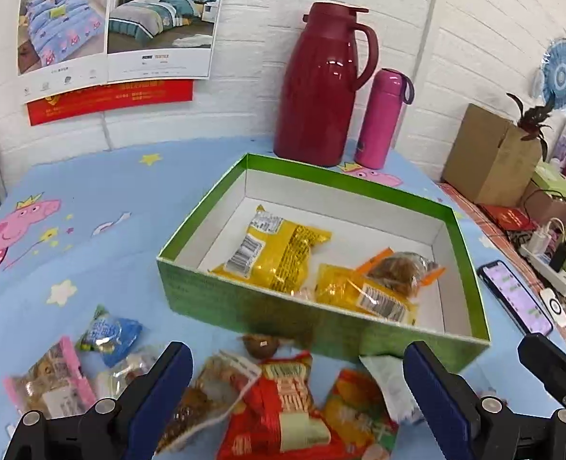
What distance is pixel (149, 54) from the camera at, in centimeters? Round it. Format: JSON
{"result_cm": 42}
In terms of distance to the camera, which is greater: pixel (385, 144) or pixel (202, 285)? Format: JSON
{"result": "pixel (385, 144)"}
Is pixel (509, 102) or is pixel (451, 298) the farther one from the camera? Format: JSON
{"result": "pixel (509, 102)"}
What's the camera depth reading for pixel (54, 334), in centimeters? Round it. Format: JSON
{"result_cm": 21}
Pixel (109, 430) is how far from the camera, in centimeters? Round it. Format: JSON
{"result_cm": 6}
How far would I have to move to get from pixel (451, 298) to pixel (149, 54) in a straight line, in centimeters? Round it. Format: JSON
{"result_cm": 59}
